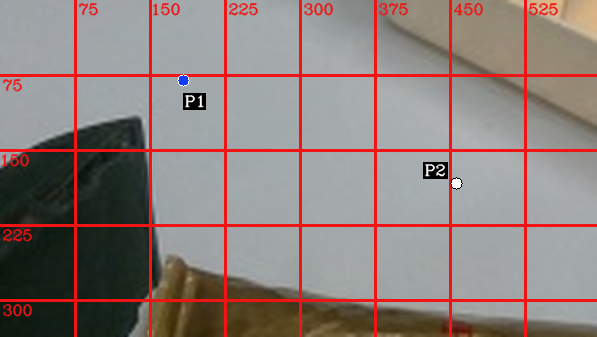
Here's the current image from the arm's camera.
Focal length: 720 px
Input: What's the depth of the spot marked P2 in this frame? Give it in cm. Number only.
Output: 29.1
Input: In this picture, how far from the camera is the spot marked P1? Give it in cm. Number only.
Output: 34.0
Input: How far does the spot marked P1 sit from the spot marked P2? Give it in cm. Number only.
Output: 13.4
